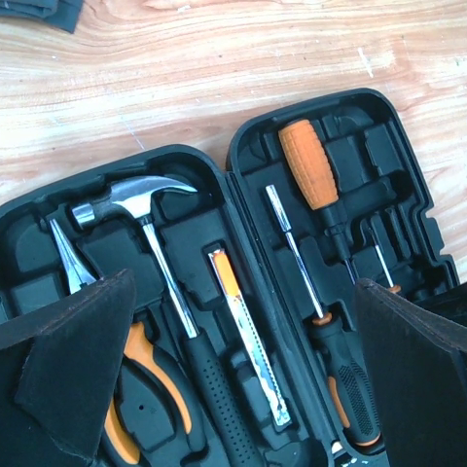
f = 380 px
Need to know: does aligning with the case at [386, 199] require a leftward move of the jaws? No
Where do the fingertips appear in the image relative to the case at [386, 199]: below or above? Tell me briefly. In the image, the fingertips are below the case at [386, 199].
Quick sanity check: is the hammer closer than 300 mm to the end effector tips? Yes
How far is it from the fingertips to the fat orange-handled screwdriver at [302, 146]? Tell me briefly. Roughly 144 mm.
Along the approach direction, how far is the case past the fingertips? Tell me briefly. 141 mm in the pointing direction.
